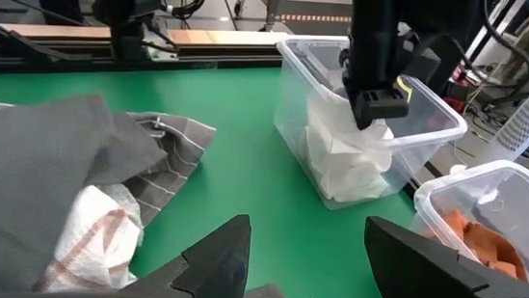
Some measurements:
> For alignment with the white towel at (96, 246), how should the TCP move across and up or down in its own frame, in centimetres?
It's 15.3 centimetres left and 7.8 centimetres down in the gripper's frame.
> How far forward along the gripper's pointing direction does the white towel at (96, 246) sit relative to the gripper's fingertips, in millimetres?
105 millimetres.
